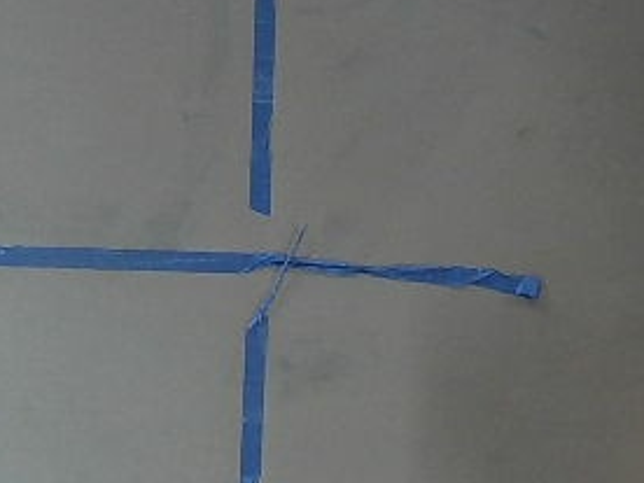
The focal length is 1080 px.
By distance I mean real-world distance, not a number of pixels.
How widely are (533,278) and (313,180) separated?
4.50 inches

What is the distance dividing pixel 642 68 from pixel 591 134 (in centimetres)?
4.0

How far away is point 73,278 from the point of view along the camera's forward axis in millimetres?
500

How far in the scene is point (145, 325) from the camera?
1.649 feet

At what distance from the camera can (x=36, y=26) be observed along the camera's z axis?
502mm

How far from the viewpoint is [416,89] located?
520 millimetres

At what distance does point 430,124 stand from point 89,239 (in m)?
0.169

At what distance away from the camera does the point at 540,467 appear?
520 mm

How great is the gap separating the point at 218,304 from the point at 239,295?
0.011m

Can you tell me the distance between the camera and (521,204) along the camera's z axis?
523 millimetres

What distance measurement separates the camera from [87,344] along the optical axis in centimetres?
49.9

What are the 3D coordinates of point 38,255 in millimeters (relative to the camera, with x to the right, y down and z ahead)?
(-132, 6, 498)

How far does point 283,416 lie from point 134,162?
139 mm

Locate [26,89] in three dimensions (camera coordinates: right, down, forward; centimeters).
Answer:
(-13.7, -7.0, 50.0)

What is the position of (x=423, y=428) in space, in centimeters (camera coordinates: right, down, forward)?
(4.8, 8.9, 51.5)

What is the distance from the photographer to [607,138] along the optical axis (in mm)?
529

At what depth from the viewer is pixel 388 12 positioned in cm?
51.9

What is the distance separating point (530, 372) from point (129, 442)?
0.193m
